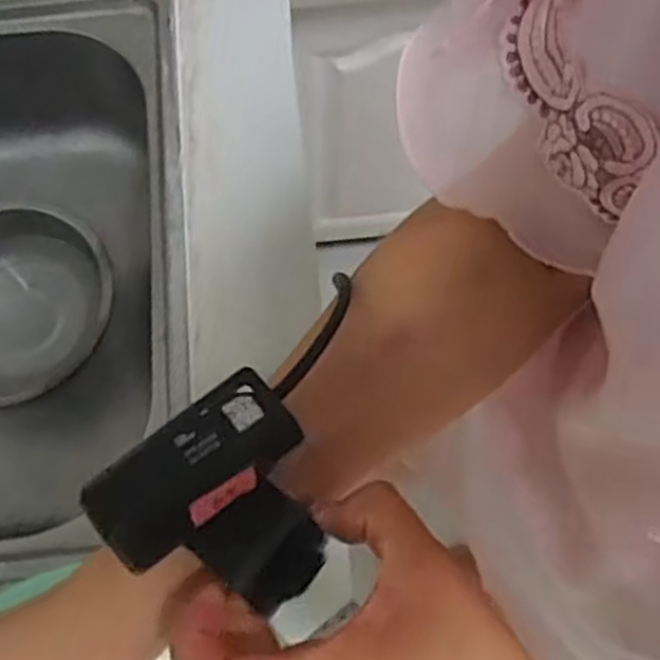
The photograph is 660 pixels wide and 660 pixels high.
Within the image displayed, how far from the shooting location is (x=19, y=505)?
772 mm

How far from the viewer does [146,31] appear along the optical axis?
731mm

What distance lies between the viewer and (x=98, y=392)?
2.749 ft

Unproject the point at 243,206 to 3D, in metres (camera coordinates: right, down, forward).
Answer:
(-0.070, -0.100, 0.635)

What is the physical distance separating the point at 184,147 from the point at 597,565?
0.49 metres

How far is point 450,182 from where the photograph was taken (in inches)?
11.90

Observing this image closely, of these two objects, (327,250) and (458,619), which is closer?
(458,619)

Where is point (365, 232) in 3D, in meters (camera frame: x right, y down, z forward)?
(0.029, -0.078, 0.629)

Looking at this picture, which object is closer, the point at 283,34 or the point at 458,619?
the point at 458,619

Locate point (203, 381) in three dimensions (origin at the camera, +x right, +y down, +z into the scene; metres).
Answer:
(-0.100, 0.040, 0.629)

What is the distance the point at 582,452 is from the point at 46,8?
2.140 ft

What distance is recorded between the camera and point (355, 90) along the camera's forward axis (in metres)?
0.94

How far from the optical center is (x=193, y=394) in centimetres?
63.1

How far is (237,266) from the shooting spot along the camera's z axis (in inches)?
25.06

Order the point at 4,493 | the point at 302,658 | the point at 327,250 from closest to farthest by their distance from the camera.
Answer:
the point at 302,658 < the point at 327,250 < the point at 4,493

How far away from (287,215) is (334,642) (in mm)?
425

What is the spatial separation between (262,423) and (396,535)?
0.06m

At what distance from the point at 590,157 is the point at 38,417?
2.230ft

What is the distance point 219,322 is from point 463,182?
36.5 cm

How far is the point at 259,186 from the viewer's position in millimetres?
635

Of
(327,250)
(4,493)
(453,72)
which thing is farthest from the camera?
(4,493)

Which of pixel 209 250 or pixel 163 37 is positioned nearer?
pixel 209 250

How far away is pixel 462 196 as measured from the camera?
30.5 centimetres
